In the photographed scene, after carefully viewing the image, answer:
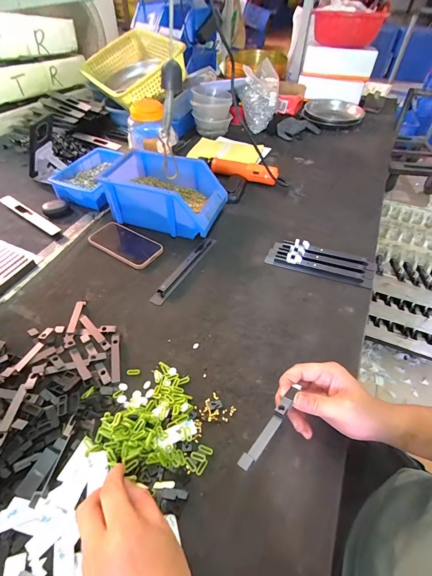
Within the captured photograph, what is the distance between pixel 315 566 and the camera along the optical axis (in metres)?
0.317

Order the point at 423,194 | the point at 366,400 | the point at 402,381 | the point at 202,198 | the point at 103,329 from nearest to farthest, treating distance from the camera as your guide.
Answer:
the point at 366,400, the point at 103,329, the point at 202,198, the point at 402,381, the point at 423,194

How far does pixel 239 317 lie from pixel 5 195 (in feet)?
2.179

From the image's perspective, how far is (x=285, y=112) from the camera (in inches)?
42.11

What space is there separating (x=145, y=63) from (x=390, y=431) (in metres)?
1.238

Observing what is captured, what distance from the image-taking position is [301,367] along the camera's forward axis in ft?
1.250

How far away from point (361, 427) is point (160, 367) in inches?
11.00

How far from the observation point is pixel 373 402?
35.9 centimetres

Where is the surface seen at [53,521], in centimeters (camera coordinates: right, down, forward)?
(-17.8, 25.5, 32.6)

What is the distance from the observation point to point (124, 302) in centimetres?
54.3

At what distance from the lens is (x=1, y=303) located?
53.9 centimetres

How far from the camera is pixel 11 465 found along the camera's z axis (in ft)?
1.170

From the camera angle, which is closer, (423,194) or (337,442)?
(337,442)

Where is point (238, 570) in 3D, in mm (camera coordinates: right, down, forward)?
(24, 298, 314)

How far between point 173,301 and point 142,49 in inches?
38.52

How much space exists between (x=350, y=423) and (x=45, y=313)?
0.504 m

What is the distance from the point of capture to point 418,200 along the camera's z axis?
2.003 metres

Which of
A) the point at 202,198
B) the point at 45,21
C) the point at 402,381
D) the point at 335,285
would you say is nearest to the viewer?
the point at 335,285

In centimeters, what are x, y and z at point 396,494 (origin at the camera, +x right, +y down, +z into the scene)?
(25.4, 29.0, 41.8)

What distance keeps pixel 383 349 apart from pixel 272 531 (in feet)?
3.655

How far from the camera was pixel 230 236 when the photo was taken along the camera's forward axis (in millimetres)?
656

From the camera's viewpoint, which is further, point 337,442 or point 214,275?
point 214,275

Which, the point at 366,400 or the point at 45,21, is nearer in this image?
the point at 366,400
